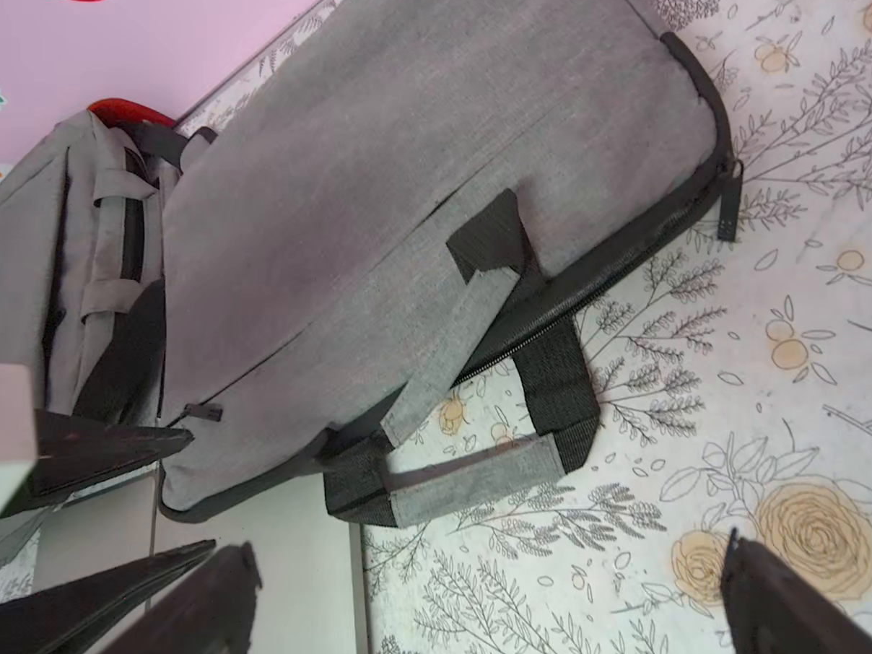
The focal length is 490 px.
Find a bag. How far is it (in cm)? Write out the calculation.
Location: (484, 144)
Endpoints: (196, 521), (659, 18)
Span in the image = sqrt((659 - 196)^2 + (521 - 18)^2) = 684 px
Real span: about 37.4 cm
Distance from the camera = focal length * real span / span in the image = 490 * 37.4 / 684 = 26.8 cm
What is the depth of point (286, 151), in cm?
37.0
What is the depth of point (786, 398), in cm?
19.8
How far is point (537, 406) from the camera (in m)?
0.250
